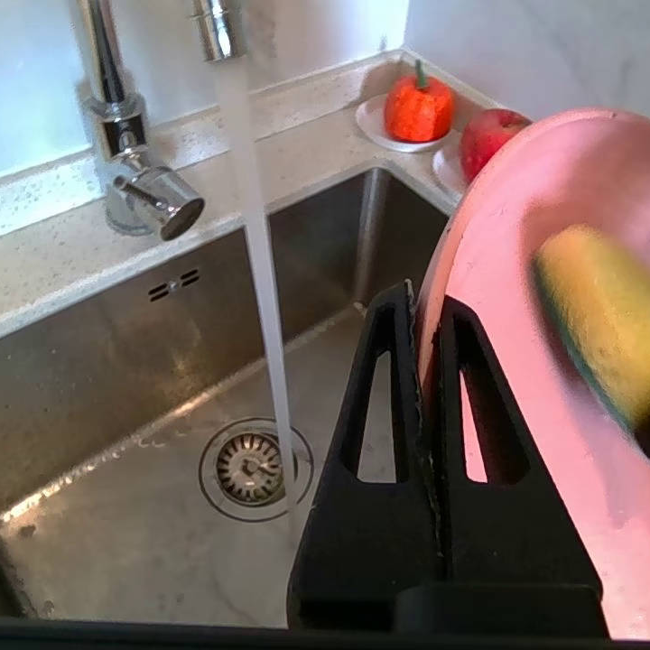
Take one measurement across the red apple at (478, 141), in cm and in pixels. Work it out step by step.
True span ≈ 6.7 cm
Endpoints: (460, 160), (511, 111)
Span in pixels = sqrt((511 - 460)^2 + (160 - 111)^2) = 71 px
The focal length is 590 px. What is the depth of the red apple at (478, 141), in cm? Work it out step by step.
Distance from the camera = focal length * true span / span in pixels = 590 * 6.7 / 71 = 55.7 cm
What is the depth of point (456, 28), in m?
0.63
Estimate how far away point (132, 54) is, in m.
0.49
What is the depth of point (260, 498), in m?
0.63
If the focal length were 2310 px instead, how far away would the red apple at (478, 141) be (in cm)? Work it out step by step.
Distance from the camera = focal length * true span / span in pixels = 2310 * 6.7 / 71 = 218.0 cm
